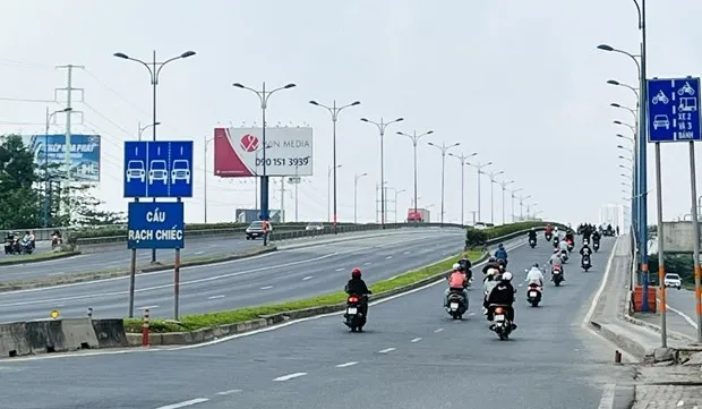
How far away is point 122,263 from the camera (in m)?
67.3

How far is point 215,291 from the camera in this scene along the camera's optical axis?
4959cm

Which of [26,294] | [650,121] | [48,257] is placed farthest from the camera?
[48,257]

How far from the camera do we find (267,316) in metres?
34.0

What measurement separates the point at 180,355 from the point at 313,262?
1909 inches

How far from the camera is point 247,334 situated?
30250mm

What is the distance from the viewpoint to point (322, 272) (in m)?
63.2

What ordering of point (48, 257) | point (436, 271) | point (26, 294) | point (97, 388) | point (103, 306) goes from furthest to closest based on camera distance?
point (48, 257), point (436, 271), point (26, 294), point (103, 306), point (97, 388)

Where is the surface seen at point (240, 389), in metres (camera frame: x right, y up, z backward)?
(-1.42, -2.37, -16.53)

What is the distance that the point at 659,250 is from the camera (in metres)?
23.3

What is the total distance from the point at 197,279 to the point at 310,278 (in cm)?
523

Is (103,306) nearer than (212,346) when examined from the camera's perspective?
No

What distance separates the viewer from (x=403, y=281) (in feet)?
178

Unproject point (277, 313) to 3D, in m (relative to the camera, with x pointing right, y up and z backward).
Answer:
(-2.00, -2.98, -35.22)

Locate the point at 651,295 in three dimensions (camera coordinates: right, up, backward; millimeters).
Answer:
(10265, -3093, -43875)

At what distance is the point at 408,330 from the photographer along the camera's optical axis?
32.8 m

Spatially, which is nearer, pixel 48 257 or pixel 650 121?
pixel 650 121

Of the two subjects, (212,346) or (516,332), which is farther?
(516,332)

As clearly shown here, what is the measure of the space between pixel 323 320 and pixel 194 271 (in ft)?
89.9

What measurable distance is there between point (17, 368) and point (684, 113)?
11989 millimetres

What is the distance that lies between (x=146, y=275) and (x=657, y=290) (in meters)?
24.2

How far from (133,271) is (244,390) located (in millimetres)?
13051

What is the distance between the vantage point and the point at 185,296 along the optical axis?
1848 inches
